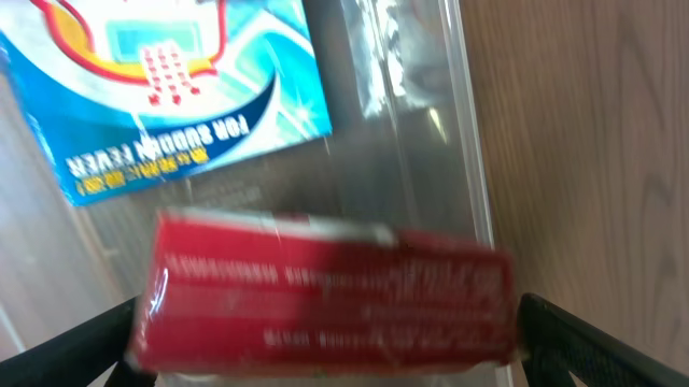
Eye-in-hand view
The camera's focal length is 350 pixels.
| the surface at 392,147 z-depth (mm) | 200 |
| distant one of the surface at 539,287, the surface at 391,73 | surface at 539,287 |
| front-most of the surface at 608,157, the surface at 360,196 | surface at 360,196 |
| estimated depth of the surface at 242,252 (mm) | 73 |
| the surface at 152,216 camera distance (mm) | 153 |
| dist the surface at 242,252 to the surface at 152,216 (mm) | 102 |
